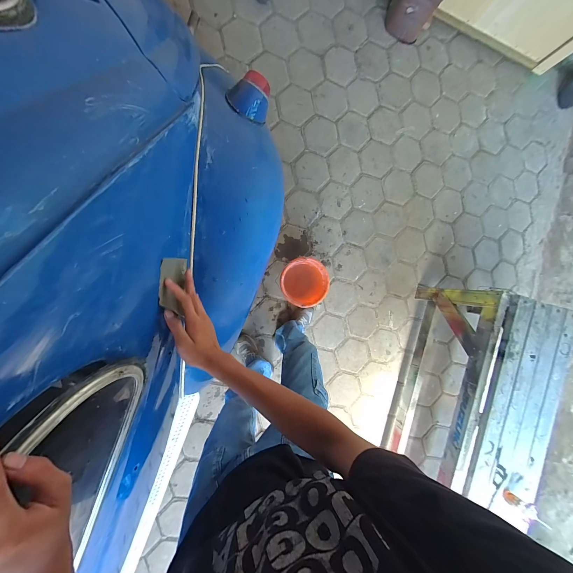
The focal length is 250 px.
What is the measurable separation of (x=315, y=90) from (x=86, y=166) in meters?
1.423

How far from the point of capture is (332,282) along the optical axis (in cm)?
140.9

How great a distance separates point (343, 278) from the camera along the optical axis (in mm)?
1411

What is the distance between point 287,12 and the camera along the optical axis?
1205 millimetres

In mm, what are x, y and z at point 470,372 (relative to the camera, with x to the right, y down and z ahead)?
(768, 359, 1035)

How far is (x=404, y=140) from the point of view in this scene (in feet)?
4.519

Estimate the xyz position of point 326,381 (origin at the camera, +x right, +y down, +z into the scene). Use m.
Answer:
(0.225, 0.538, 1.405)

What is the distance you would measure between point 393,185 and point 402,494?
1503 millimetres

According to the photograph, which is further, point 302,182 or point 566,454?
point 566,454

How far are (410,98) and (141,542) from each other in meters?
2.499

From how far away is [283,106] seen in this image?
127.5cm

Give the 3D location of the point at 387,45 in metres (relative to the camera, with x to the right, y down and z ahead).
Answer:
(0.537, -1.279, 1.315)

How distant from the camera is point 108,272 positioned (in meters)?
0.289

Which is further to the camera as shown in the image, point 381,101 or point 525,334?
point 381,101

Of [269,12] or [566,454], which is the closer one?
[269,12]

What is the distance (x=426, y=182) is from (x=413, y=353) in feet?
3.204

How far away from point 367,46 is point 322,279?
1250 millimetres

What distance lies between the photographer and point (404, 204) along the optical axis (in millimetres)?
1445

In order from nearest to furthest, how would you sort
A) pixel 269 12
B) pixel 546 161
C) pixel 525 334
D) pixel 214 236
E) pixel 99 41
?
pixel 99 41 < pixel 214 236 < pixel 525 334 < pixel 269 12 < pixel 546 161

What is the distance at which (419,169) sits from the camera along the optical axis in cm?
140.7

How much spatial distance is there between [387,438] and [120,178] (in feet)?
5.570

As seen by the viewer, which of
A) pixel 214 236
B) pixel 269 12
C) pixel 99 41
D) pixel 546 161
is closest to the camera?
pixel 99 41

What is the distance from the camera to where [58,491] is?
22.7 centimetres
